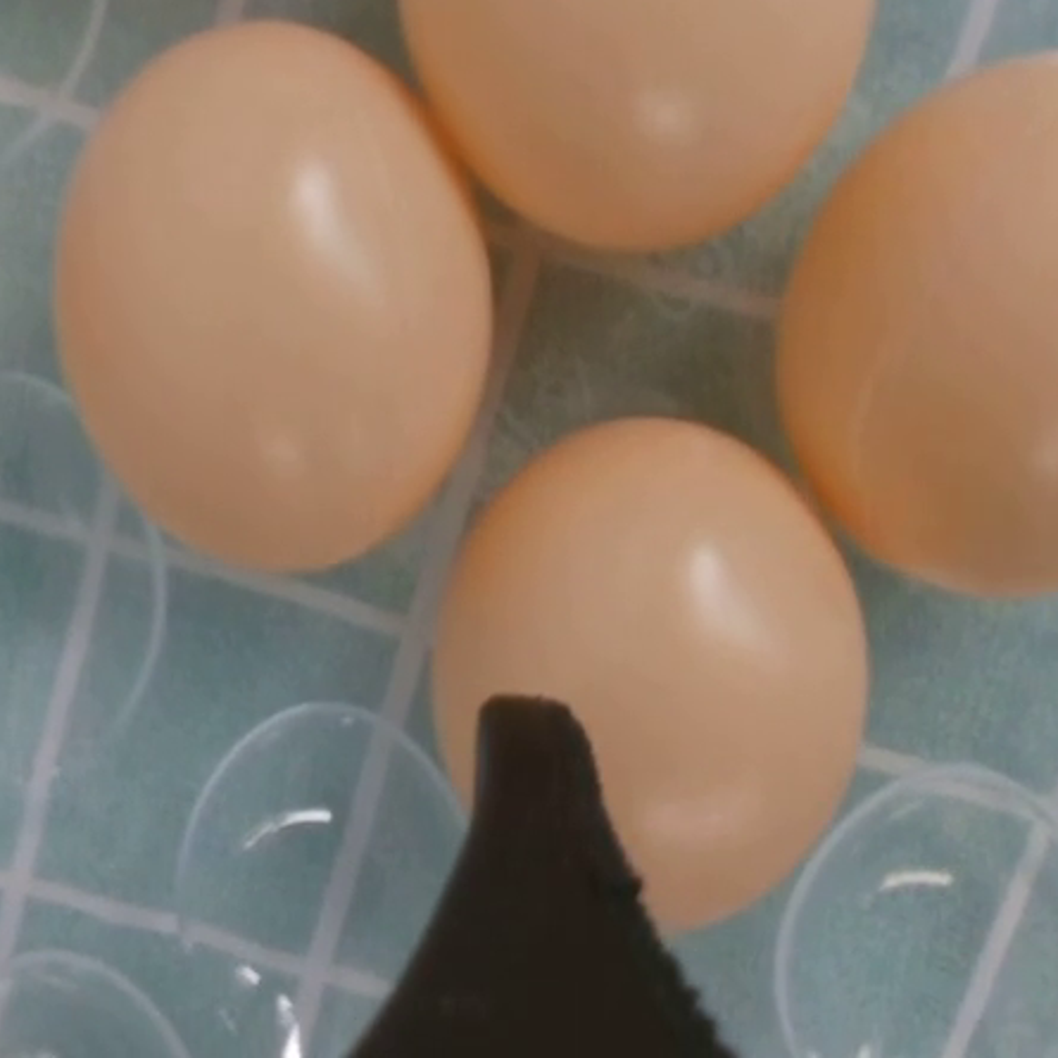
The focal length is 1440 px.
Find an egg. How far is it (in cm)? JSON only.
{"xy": [652, 655], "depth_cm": 13.0}
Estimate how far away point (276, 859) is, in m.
0.181
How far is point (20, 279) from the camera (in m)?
0.169
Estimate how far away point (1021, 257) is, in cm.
11.7
